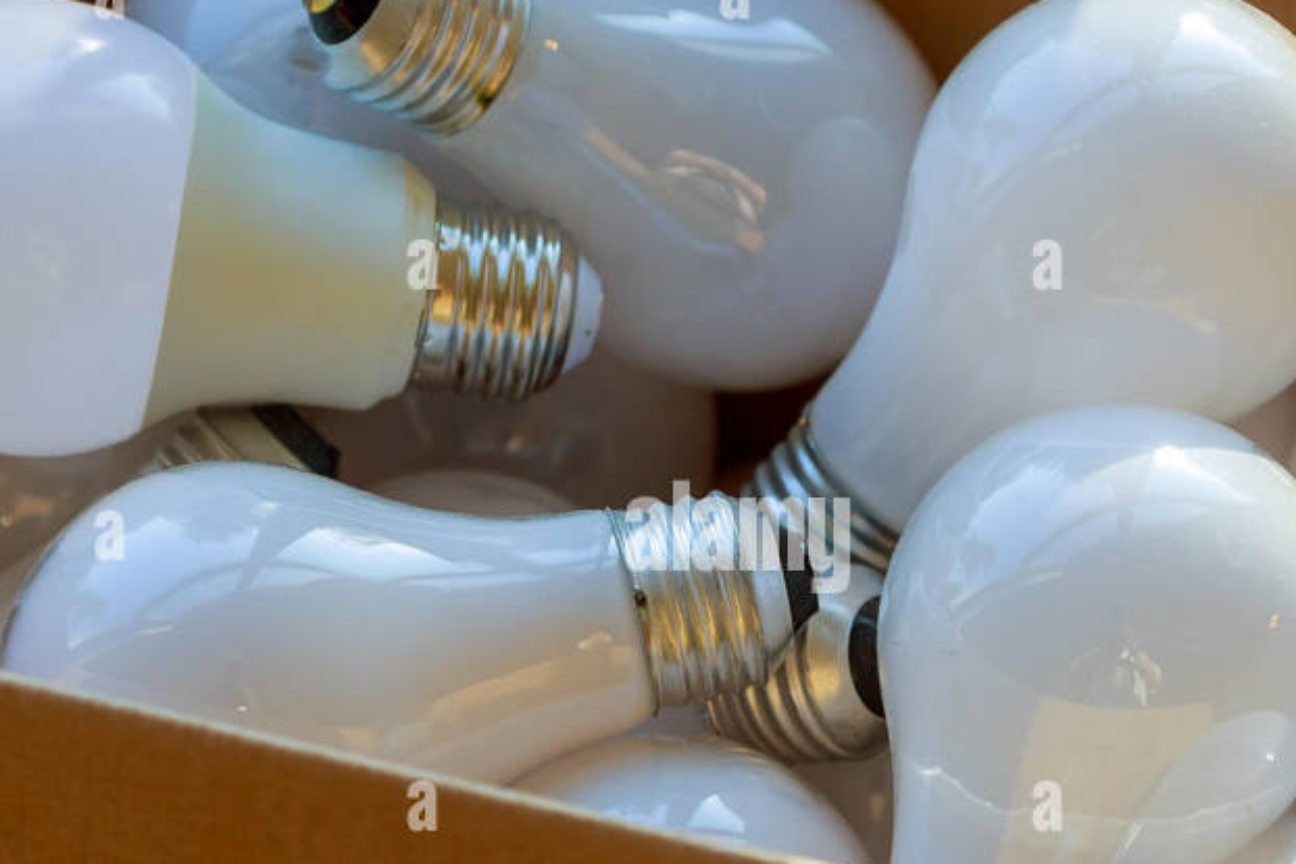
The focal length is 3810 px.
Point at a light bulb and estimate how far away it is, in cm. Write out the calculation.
Pixel: (401, 615)
Edges: (15, 604), (790, 631)
Span in pixels = sqrt((790 - 15)^2 + (631 - 604)^2) = 775 px
Actual span: about 10.1 cm
Distance from the camera = focal length * actual span / span in pixels = 3810 * 10.1 / 775 = 49.7 cm
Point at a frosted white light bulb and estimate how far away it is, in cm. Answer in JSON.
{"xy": [142, 242], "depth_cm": 50.1}
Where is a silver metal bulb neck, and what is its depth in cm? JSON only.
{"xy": [419, 17], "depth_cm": 52.1}
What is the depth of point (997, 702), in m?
0.469
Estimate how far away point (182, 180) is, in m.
0.505
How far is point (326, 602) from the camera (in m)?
0.488
